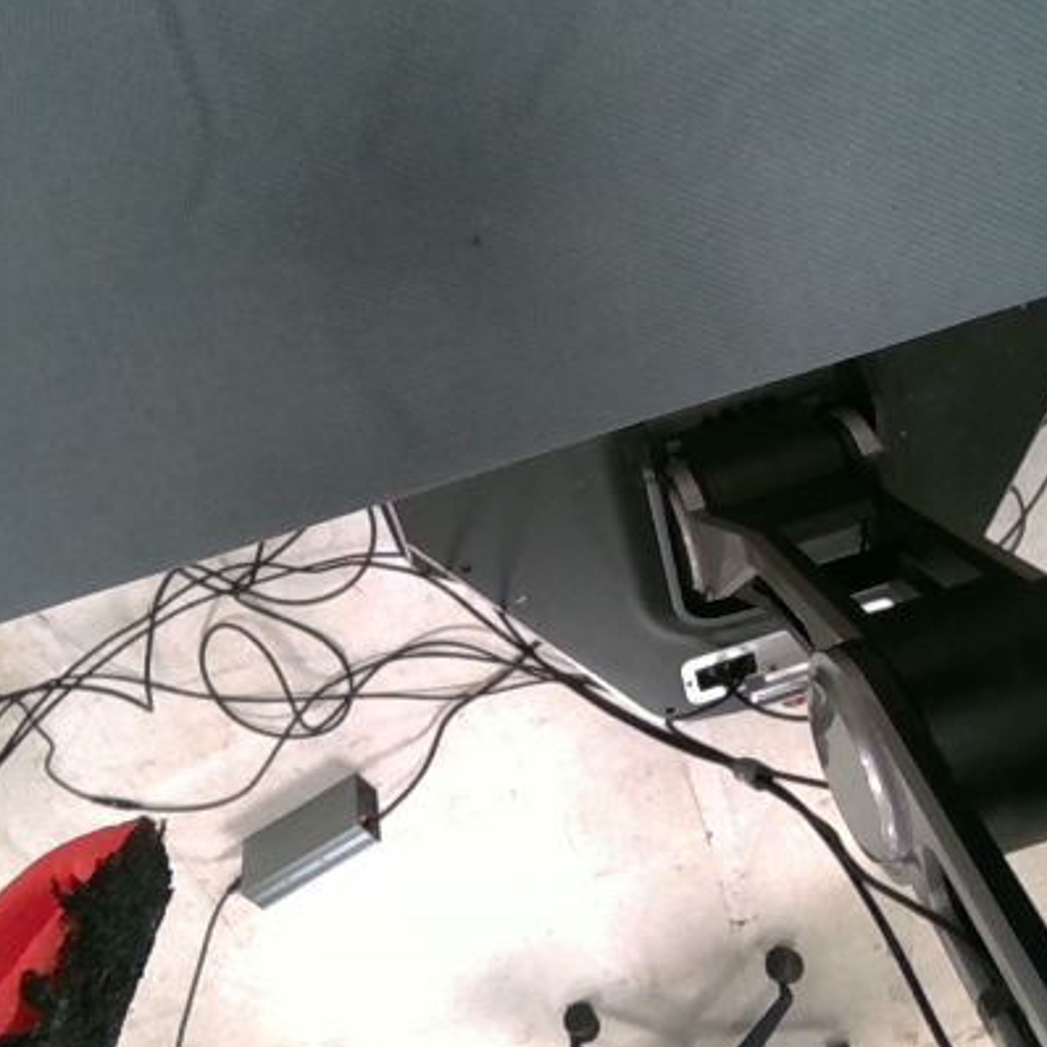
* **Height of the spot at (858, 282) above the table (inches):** 0.0
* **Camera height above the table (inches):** 6.7
